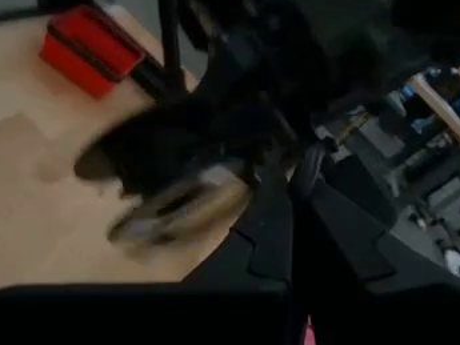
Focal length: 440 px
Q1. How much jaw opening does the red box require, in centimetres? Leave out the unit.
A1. 11.2

